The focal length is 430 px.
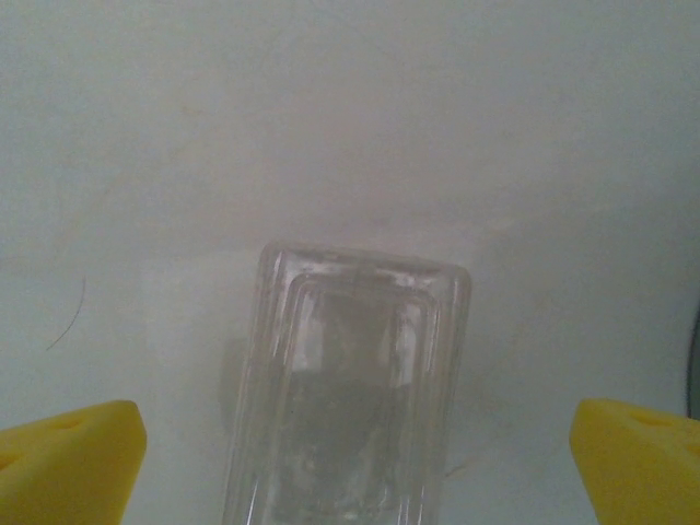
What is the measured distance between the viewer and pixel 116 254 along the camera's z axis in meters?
0.162

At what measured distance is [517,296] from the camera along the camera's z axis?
0.163 m

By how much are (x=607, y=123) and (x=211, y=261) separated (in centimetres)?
16.4

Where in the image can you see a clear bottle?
(348,372)

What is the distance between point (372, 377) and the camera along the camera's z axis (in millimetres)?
160

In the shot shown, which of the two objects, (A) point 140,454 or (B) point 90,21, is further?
(B) point 90,21

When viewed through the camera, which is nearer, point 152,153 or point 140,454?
point 140,454

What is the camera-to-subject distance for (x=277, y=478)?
6.16 inches

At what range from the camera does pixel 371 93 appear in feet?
0.552

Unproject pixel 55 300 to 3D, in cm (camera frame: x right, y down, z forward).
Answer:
(-11.1, 1.4, 16.0)

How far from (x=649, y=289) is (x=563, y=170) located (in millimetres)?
56

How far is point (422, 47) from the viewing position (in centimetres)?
17.0

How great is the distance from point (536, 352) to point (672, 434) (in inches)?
3.57

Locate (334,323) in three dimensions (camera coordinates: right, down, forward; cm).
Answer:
(-0.6, 2.3, 16.1)

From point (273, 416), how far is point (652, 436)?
0.395 feet

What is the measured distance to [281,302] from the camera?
0.530 feet

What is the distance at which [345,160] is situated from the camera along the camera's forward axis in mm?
166
